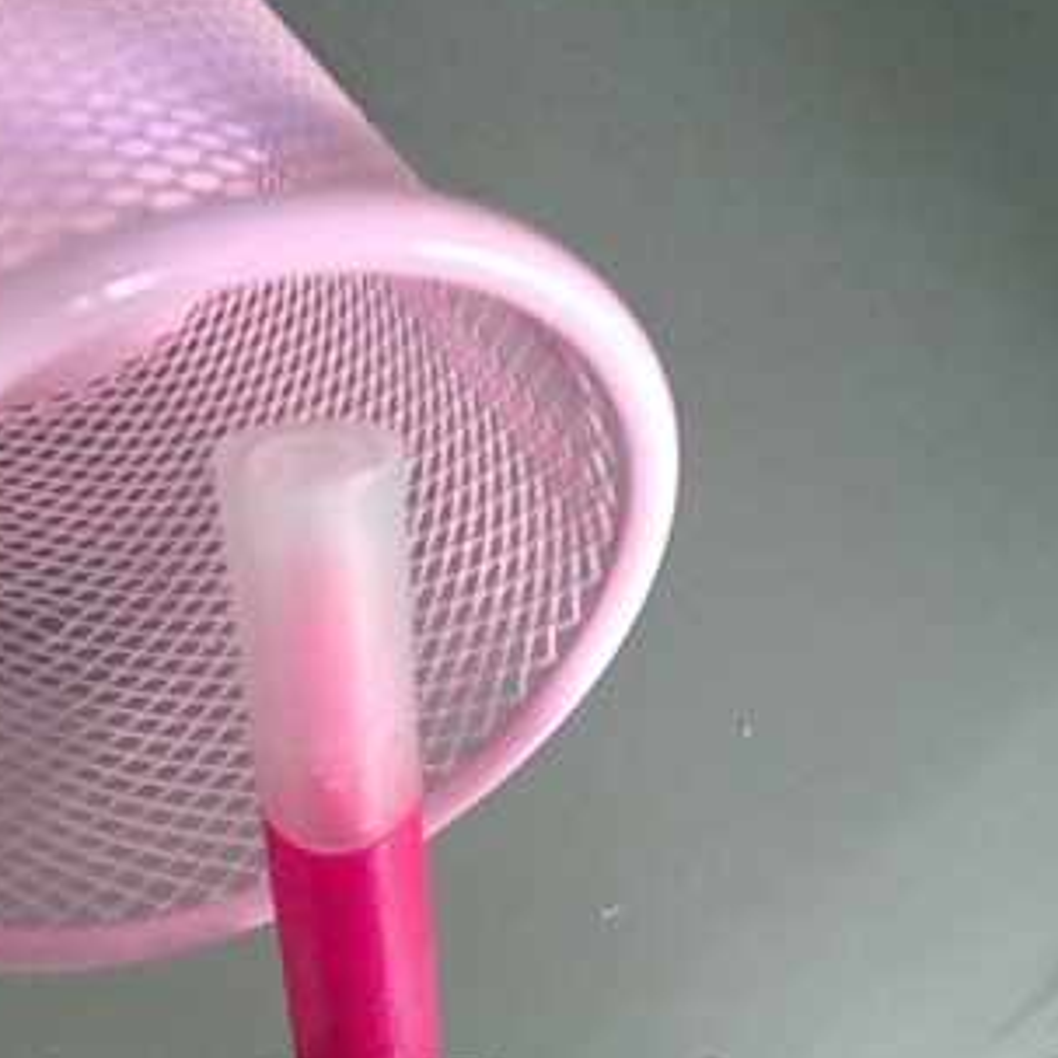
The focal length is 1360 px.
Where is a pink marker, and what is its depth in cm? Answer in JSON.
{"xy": [305, 490], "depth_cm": 10.3}
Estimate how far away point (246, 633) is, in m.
0.113
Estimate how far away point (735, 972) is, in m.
0.582
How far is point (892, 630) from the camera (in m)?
0.409
